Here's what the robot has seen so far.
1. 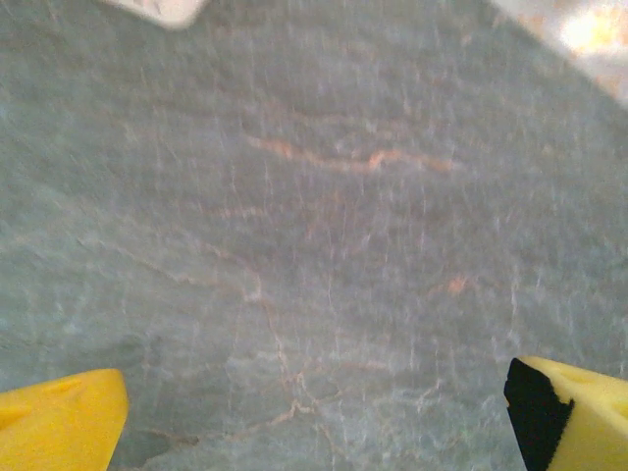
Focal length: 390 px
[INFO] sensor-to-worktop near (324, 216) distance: 26.1 centimetres
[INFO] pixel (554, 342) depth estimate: 31.9 centimetres
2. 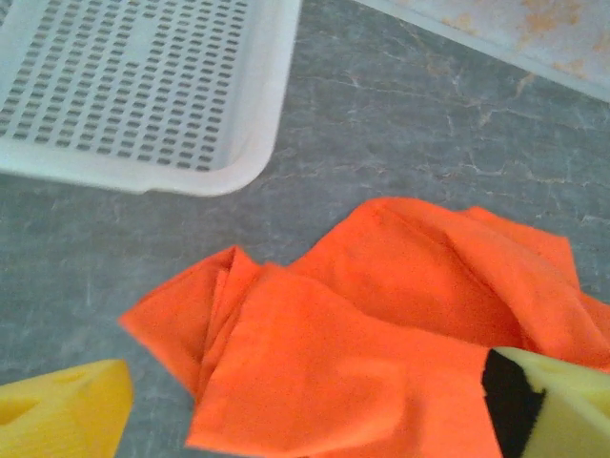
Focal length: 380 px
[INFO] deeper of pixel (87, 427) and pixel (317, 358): pixel (317, 358)
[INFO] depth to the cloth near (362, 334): 25.4 centimetres
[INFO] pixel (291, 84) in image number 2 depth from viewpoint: 35.3 centimetres
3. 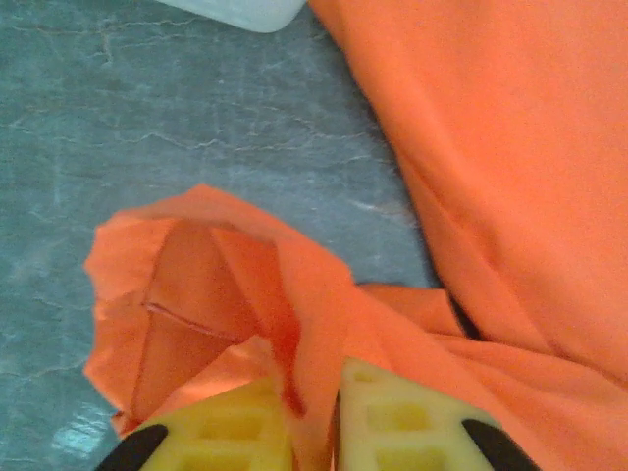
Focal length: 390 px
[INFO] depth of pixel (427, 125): 16.3 centimetres
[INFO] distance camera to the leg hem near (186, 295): 14.3 centimetres
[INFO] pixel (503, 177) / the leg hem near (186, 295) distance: 14.5 centimetres
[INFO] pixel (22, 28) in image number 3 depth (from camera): 16.7 centimetres
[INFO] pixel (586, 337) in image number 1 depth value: 33.6 centimetres
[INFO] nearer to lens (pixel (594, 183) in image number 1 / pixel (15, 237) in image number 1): pixel (15, 237) in image number 1
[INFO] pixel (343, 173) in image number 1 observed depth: 27.8 centimetres
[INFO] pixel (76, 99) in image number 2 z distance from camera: 30.7 centimetres
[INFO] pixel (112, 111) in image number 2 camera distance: 31.1 centimetres
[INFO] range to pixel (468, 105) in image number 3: 17.4 centimetres
